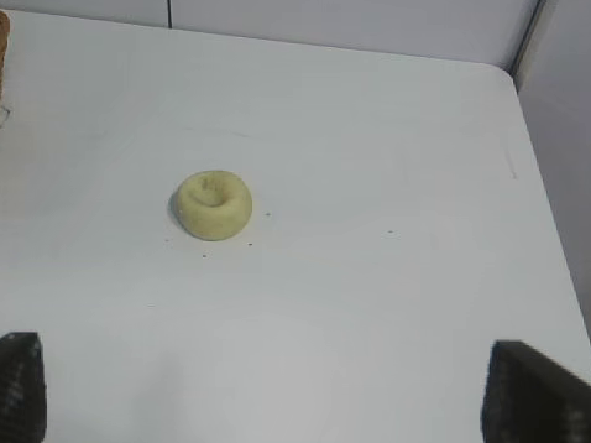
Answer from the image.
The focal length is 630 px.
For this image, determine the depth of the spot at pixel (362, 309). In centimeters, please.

46

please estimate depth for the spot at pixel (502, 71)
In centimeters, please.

70

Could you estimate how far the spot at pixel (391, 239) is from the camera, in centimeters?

51

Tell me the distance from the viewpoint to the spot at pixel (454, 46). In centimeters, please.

70

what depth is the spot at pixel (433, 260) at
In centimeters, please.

50

